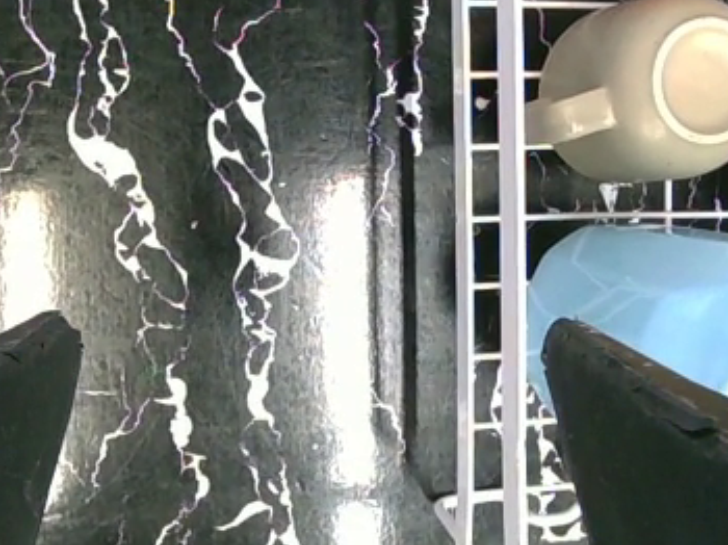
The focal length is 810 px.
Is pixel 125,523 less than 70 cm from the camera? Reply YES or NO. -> YES
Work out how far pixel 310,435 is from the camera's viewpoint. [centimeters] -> 34.6
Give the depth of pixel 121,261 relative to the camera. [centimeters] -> 32.1
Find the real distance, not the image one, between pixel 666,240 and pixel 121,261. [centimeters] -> 20.3
